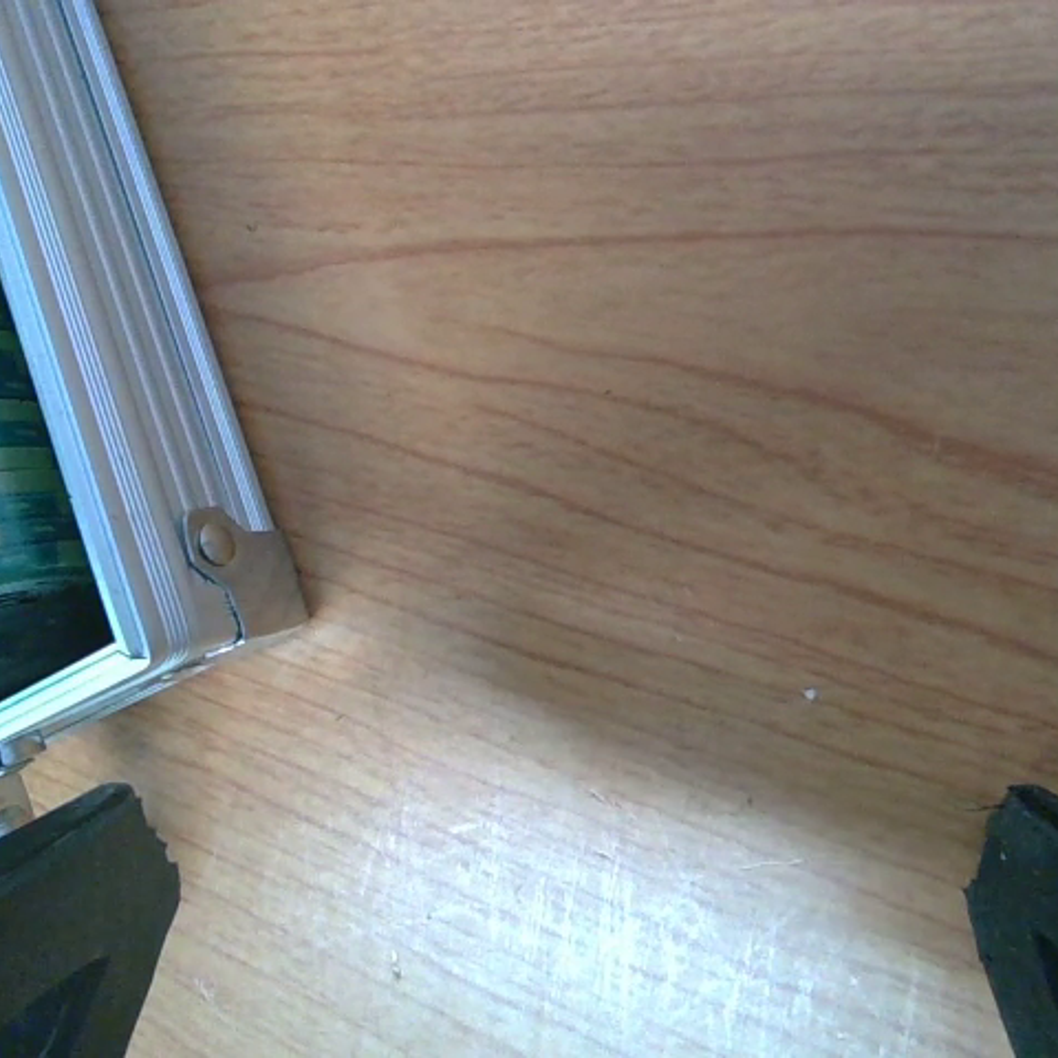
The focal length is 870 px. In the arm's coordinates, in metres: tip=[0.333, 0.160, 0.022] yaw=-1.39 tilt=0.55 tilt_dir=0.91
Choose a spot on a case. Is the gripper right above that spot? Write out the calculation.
Case: pixel (84, 351)
Where the gripper would land: (629, 776)
Error right in the image ≈ -0.062 m
Error up in the image ≈ 0.055 m
Image right, in the arm's axes = (cos(yaw), sin(yaw)) = (cos(-1.39), sin(-1.39)) = (0.180, -0.984)
Image up, in the arm's axes = (-sin(yaw), cos(yaw)) = (0.984, 0.180)
Move = error right × image right + error up × image up = -0.062 × (0.180, -0.984) + 0.055 × (0.984, 0.180) = (0.043, 0.071) m
New position = tip + move = (0.333, 0.160) + (0.043, 0.071) = (0.376, 0.231) m
Length of the move = √(0.043² + 0.071²) = 0.083 m
Lined up (within 0.02 m)? 0.083 ≥ 0.02, so no
